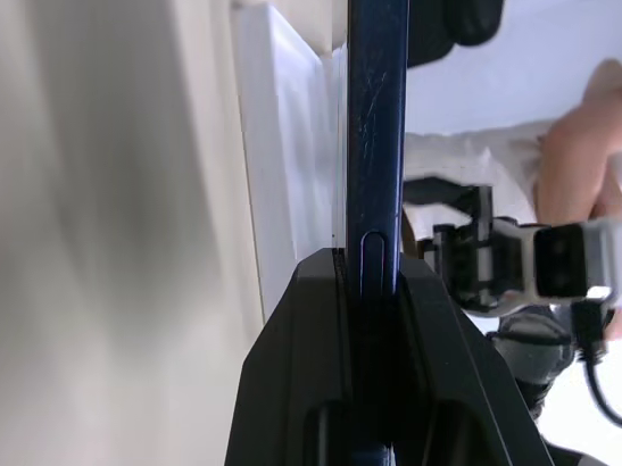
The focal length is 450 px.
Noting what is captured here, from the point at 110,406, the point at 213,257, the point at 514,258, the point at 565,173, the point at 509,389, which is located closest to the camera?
the point at 509,389

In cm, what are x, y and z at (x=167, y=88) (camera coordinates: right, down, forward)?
(-5.0, -5.1, 15.7)

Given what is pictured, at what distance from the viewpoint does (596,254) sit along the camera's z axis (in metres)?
0.223

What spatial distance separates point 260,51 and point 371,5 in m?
0.159

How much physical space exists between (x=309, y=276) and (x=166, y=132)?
0.099 m

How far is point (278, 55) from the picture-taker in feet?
0.738

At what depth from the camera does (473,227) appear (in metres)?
0.274

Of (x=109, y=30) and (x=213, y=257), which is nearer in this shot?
(x=109, y=30)

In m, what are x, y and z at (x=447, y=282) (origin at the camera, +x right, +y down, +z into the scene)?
(0.086, 0.031, 0.283)

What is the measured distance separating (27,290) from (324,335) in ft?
0.249

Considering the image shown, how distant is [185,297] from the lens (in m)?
0.159

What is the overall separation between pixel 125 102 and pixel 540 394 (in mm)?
402

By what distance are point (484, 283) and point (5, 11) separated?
0.824ft

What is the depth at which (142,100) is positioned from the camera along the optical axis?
143 mm

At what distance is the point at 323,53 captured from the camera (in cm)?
36.4

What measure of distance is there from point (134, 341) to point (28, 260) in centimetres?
4.2

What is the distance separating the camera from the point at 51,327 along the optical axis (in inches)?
4.23

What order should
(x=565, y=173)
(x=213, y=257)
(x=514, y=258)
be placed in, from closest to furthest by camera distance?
(x=213, y=257)
(x=514, y=258)
(x=565, y=173)

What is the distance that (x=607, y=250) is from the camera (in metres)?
0.221

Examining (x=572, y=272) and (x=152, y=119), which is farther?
(x=572, y=272)

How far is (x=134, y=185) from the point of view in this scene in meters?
0.137

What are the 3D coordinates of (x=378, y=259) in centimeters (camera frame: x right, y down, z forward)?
(1.1, 0.4, 7.3)

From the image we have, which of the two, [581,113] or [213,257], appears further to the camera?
[581,113]
